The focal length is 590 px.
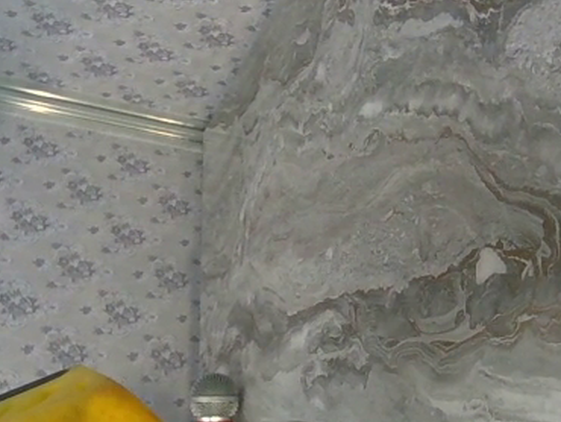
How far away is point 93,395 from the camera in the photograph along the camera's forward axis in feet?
0.388

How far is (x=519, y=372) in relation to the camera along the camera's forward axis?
0.269 metres

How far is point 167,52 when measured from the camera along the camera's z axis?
81.0 centimetres

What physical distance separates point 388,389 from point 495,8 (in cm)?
23.0

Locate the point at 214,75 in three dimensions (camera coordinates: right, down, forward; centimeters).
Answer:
(-9.2, -18.8, 85.0)

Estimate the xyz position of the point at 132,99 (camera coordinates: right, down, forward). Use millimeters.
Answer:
(-219, -163, 897)

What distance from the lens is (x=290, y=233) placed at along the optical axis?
1.789 ft

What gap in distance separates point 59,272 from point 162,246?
0.147 metres

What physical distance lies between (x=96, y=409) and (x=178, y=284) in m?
0.741

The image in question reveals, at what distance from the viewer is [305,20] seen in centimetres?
59.0

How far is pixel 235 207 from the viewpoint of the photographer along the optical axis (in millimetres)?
707

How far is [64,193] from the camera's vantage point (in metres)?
0.839

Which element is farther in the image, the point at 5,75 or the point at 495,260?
the point at 5,75

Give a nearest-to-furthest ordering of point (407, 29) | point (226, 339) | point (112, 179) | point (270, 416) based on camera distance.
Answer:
1. point (407, 29)
2. point (270, 416)
3. point (226, 339)
4. point (112, 179)

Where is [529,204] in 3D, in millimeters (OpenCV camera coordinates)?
(119, -3, 282)

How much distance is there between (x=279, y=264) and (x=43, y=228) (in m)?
0.407

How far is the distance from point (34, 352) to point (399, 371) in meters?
0.541

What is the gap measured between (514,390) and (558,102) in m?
0.136

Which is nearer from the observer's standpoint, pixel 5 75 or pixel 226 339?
pixel 226 339

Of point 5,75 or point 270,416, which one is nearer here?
point 270,416

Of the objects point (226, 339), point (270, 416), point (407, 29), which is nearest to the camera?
point (407, 29)

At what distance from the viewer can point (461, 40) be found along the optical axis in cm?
35.4

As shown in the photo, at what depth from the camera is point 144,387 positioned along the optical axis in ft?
2.510
